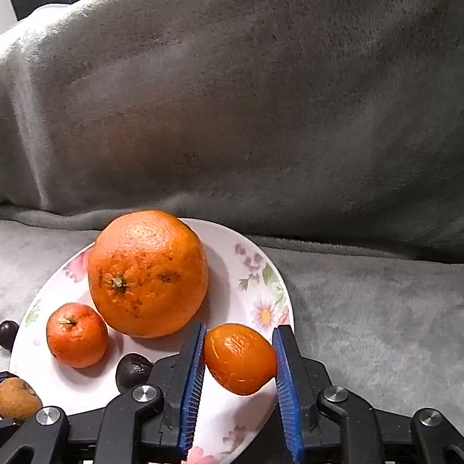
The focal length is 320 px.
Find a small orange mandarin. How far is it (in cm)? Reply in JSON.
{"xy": [239, 358], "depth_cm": 10.4}
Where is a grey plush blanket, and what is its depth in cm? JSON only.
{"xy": [415, 319], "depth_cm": 16.2}
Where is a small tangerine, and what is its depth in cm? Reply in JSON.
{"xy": [77, 335], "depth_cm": 16.5}
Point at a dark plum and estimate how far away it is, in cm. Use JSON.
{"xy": [132, 370], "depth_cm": 15.4}
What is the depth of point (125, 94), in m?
0.173
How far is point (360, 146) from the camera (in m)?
0.156
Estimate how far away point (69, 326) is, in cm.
16.5
